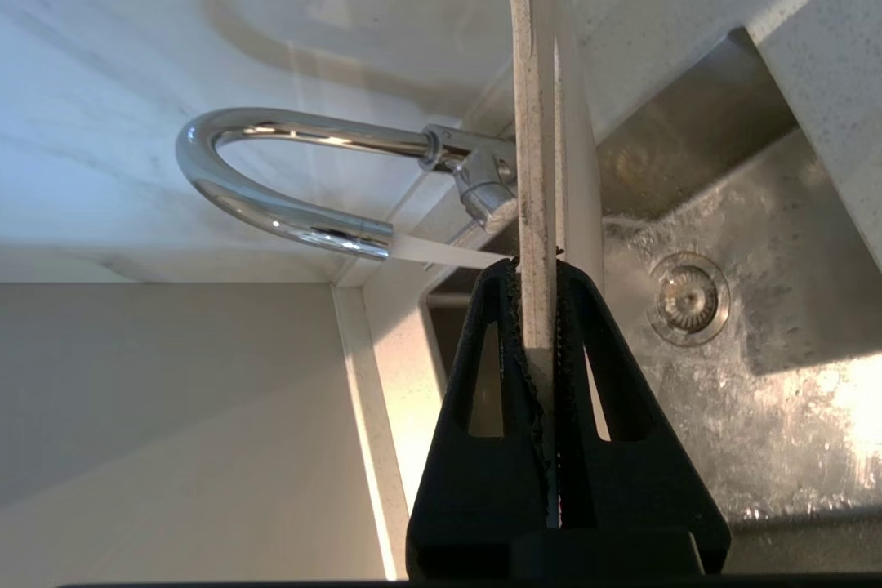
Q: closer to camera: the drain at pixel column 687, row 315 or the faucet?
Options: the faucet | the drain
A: the faucet
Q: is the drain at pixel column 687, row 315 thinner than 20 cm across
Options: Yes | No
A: Yes
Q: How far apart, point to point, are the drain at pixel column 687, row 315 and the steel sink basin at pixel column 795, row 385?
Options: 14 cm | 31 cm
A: 14 cm
